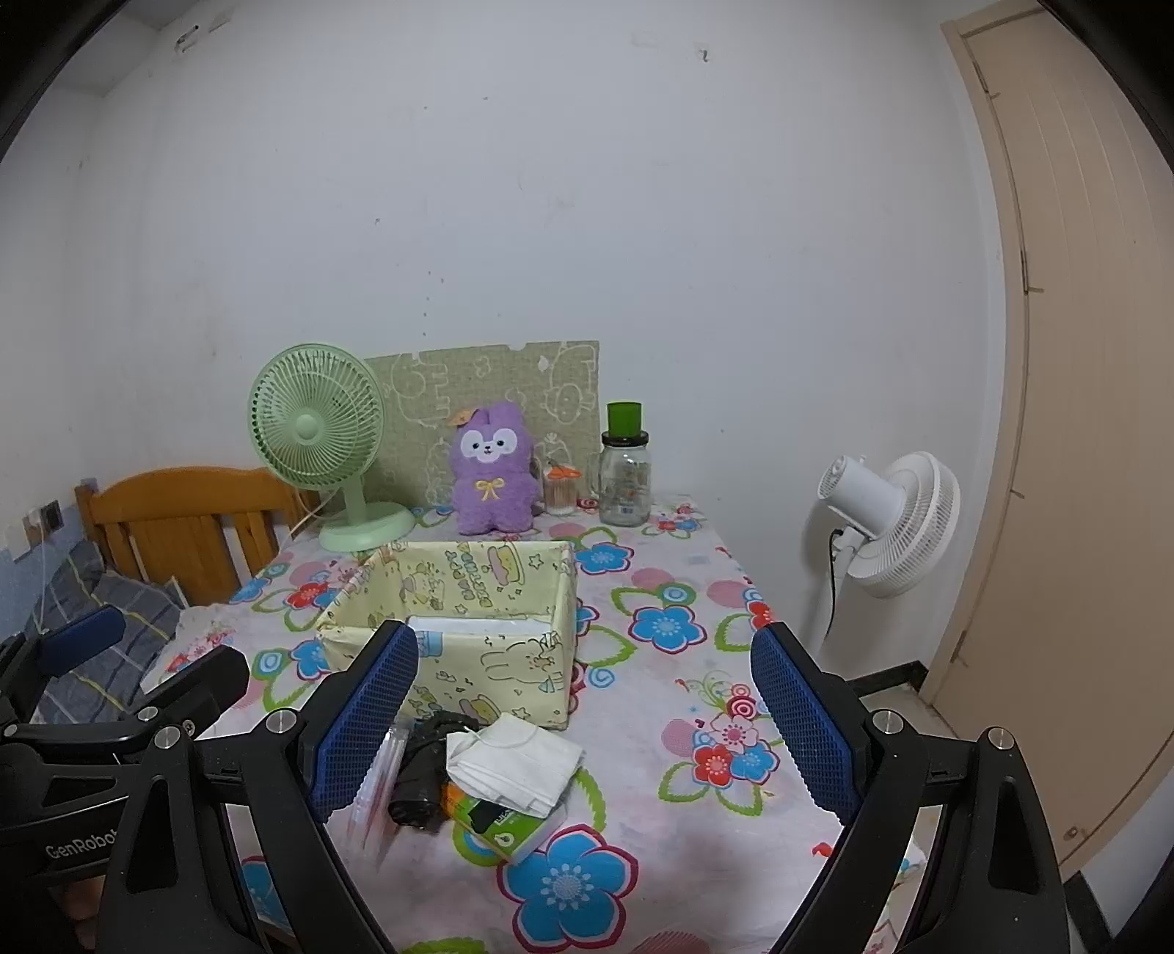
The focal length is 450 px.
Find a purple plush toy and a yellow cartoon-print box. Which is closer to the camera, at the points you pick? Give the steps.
Purple plush toy: pixel (495, 488), depth ≈ 67.4 cm
Yellow cartoon-print box: pixel (499, 643), depth ≈ 29.2 cm
Comparison: 29.2 < 67.4
Closer to the camera: yellow cartoon-print box
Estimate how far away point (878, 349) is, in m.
0.754
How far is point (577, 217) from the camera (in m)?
0.656
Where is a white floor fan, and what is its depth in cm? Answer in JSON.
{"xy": [902, 511], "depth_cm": 65.0}
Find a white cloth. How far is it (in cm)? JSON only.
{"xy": [519, 766], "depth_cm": 24.2}
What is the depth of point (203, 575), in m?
0.793
